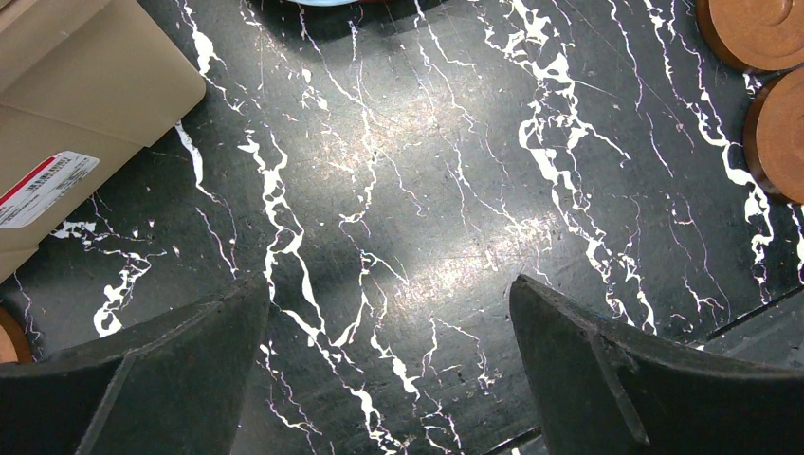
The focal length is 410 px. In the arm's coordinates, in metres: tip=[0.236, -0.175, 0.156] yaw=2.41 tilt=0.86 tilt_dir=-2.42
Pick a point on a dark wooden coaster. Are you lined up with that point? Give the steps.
Dark wooden coaster: pixel (775, 118)
Going straight down, the gripper lands at: (363, 251)
Error right in the image ≈ 0.317 m
Error up in the image ≈ 0.102 m
Image right, in the arm's axes = (cos(yaw), sin(yaw)) = (cos(2.41), sin(2.41)) = (-0.744, 0.668)
Image up, in the arm's axes = (-sin(yaw), cos(yaw)) = (-0.668, -0.744)
Move = error right × image right + error up × image up = 0.317 × (-0.744, 0.668) + 0.102 × (-0.668, -0.744) = (-0.304, 0.136) m
Goal = tip + move = (0.236, -0.175) + (-0.304, 0.136) = (-0.068, -0.039) m
Length of the move = √((-0.304)² + 0.136²) = 0.333 m
Lined up (within 0.02 m)? 0.333 ≥ 0.02, so no
